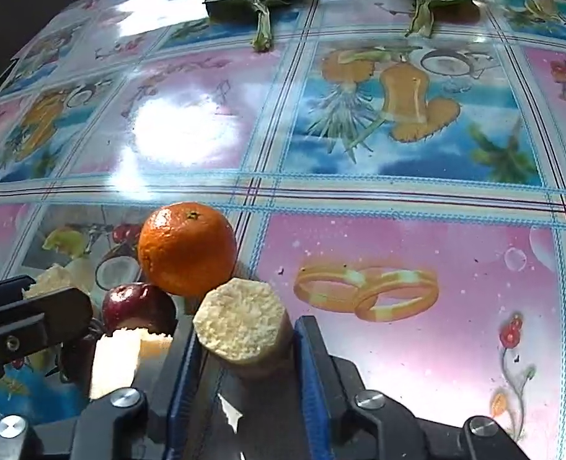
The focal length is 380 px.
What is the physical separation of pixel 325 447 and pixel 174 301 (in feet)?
0.31

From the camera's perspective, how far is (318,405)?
8.1 cm

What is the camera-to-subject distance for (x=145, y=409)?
2.96 inches

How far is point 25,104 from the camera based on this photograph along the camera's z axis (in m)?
0.32

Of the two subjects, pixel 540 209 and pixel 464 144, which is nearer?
pixel 540 209

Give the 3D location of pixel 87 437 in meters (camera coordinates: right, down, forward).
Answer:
(-0.038, 0.042, 0.060)

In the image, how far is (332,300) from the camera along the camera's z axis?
0.451 ft

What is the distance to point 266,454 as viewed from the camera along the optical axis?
4.38 inches

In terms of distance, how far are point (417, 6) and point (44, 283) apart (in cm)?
29.5

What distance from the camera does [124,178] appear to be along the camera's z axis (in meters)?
0.20

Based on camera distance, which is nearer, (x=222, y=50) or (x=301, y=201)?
(x=301, y=201)

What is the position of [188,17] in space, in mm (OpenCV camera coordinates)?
(-88, -208, 322)

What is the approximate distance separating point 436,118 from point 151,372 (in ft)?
0.56

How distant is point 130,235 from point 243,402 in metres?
0.10

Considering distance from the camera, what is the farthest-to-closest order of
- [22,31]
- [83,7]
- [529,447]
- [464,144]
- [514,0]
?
1. [22,31]
2. [83,7]
3. [514,0]
4. [464,144]
5. [529,447]

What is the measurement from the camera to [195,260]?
129 millimetres

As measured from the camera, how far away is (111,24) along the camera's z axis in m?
0.37
